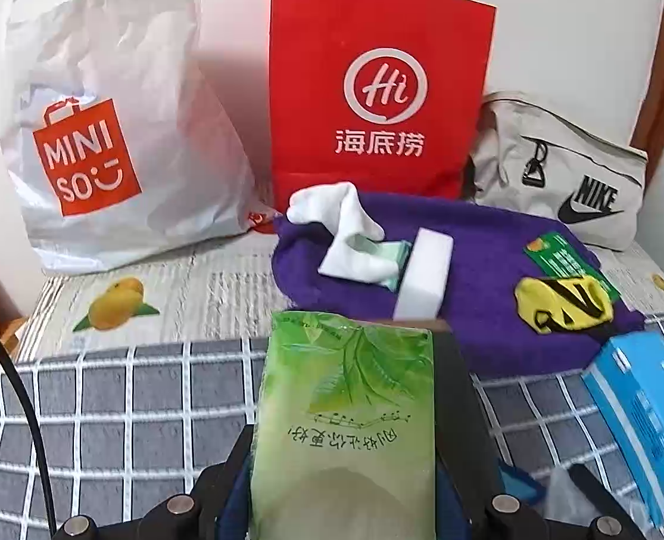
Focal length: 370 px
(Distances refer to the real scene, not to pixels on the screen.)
The straight-line distance between pixel x=346, y=134 and pixel x=228, y=360 is 25.8 cm.
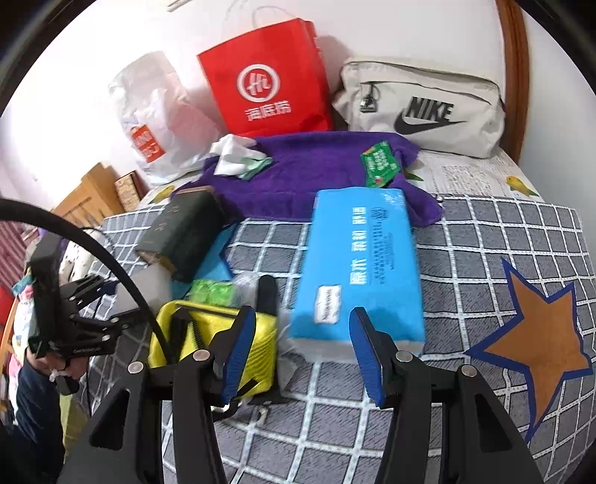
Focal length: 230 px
The straight-line distance between pixel x=275, y=419 and pixel x=444, y=267 is 20.8 cm.
